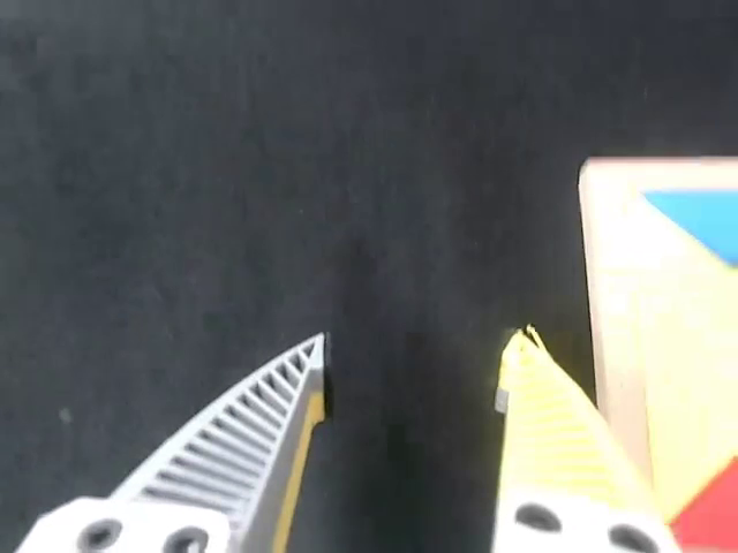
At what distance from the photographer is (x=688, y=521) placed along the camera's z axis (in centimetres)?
13.4

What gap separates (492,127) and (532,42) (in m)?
0.043

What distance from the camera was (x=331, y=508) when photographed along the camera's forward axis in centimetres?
15.6

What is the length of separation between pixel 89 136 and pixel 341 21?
12.2 centimetres

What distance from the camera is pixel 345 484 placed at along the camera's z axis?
157 mm

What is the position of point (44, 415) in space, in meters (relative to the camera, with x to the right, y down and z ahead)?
(-0.114, 0.048, 0.184)

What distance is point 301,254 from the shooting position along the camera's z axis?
0.188 meters

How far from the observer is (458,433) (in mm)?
156

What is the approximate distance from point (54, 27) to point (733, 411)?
326 millimetres

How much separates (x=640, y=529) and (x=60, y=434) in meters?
0.181

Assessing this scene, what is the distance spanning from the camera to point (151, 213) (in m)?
0.208

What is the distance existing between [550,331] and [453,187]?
6.1 cm

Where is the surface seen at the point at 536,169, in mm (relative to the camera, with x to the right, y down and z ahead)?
(59, -38, 184)

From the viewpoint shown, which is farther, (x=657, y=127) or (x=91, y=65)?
(x=91, y=65)

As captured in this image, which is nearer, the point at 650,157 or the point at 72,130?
the point at 650,157

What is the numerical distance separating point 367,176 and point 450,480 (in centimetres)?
10.9

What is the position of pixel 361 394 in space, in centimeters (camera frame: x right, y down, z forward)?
(-0.2, 3.7, 16.6)

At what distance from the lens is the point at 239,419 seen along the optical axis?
10.2 centimetres

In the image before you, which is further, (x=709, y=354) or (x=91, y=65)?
(x=91, y=65)

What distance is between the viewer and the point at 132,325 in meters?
0.191

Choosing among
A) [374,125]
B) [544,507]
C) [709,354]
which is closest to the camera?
[544,507]

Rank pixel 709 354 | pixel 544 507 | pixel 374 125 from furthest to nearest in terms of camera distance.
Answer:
pixel 374 125
pixel 709 354
pixel 544 507

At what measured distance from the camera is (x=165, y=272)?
196 millimetres
